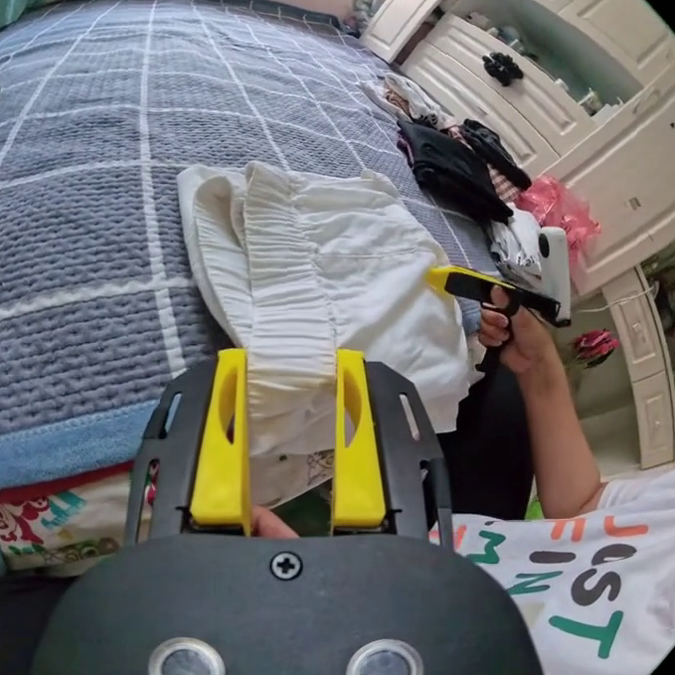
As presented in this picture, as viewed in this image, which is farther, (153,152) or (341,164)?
(341,164)

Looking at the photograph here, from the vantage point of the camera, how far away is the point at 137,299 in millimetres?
166

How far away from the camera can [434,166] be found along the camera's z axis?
52.1cm

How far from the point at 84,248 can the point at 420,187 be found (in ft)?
1.93

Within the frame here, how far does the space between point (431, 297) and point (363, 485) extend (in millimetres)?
245

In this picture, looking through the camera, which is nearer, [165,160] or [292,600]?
[292,600]

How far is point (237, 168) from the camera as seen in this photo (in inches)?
10.93

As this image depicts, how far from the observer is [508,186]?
0.76m

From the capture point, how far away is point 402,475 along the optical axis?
72 millimetres

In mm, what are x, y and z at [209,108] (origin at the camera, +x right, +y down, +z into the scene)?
(-172, -341, 303)

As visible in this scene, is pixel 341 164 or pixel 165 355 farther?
pixel 341 164

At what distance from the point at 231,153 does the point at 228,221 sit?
0.15 m

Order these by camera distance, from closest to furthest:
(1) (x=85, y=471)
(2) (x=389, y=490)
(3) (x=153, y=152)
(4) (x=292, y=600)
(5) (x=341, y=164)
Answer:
(4) (x=292, y=600) → (2) (x=389, y=490) → (1) (x=85, y=471) → (3) (x=153, y=152) → (5) (x=341, y=164)

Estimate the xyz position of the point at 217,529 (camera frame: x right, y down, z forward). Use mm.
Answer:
(-29, 48, 55)

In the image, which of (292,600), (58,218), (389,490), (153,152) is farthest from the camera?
(153,152)

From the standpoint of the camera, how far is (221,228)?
20.2 centimetres

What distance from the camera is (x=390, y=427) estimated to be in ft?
0.28

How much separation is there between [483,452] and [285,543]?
41.5cm

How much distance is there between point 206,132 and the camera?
0.915 ft

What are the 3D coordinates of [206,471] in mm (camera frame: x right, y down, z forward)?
(-35, 36, 64)

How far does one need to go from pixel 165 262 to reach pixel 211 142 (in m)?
0.20

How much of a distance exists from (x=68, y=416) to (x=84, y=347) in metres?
0.05

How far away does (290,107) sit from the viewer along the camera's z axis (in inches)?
16.52
